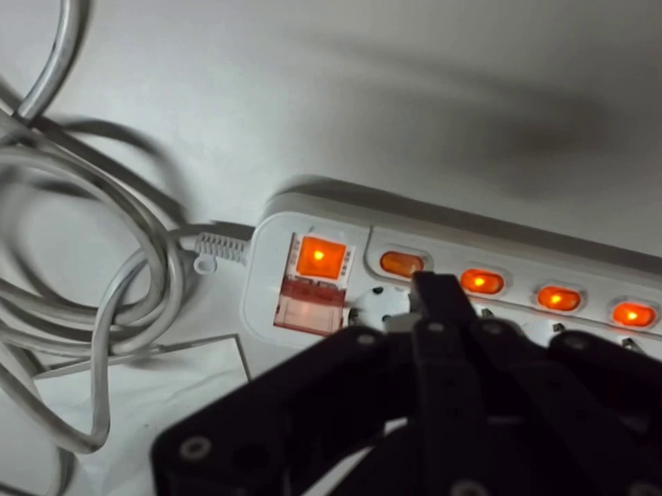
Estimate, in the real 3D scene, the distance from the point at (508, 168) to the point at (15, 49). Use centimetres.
Around 25.6 cm.
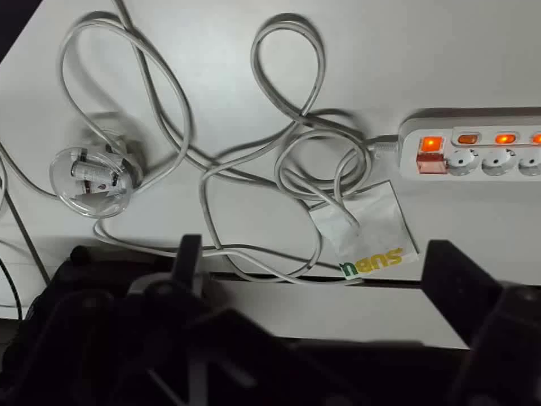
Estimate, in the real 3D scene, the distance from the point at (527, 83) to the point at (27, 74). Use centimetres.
Around 64.7 cm.
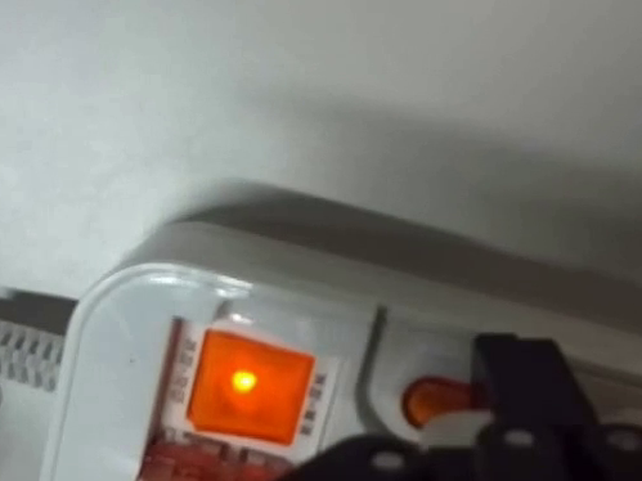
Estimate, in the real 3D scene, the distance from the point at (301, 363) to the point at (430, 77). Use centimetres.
Around 6.8 cm.
